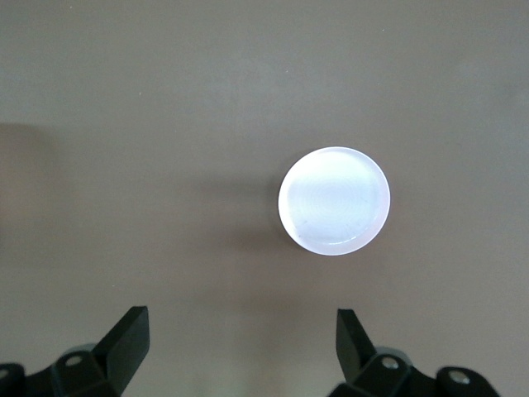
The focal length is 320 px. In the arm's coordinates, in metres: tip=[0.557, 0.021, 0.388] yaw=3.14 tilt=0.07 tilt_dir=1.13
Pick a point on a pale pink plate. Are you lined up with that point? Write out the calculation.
Pale pink plate: pixel (335, 201)
Spot straight below the gripper: (265, 192)
Gap right in the image ≈ 0.119 m
Gap up in the image ≈ -0.015 m
Image right, in the arm's axes = (cos(yaw), sin(yaw)) = (cos(3.14), sin(3.14)) = (-1.000, 0.002)
Image up, in the arm's axes = (-sin(yaw), cos(yaw)) = (-0.002, -1.000)
Move = gap right · image right + gap up · image up = 0.119 · (-1.000, 0.002) + (-0.015) · (-0.002, -1.000) = (-0.119, 0.015) m
Goal = tip + move = (0.557, 0.021) + (-0.119, 0.015) = (0.438, 0.036) m
Distance to move = √((-0.119)² + 0.015²) = 0.120 m
Lined up (within 0.02 m)? 0.120 ≥ 0.02, so no
